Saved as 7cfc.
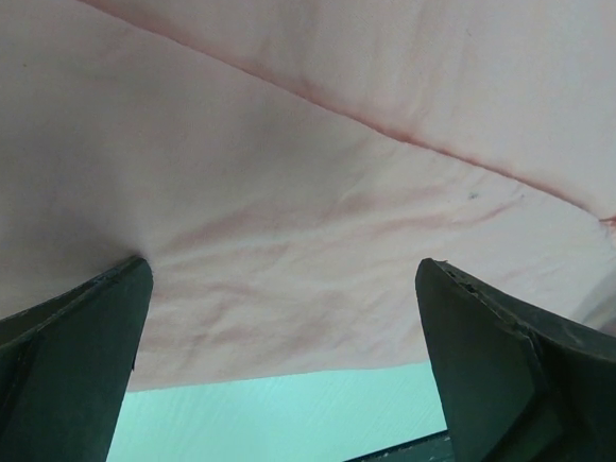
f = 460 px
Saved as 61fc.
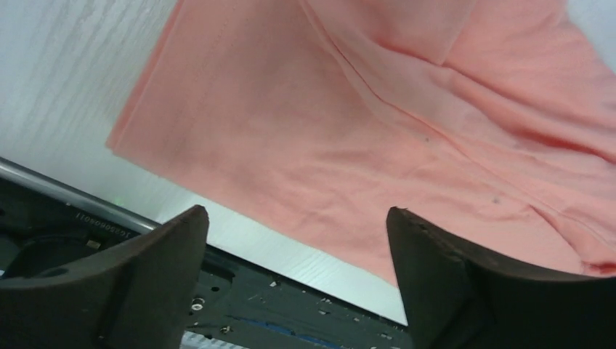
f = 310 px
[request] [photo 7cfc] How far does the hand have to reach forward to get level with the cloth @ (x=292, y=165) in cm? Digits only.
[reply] 2.7
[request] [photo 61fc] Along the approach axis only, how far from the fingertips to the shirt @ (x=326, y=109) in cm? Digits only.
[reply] 5.9
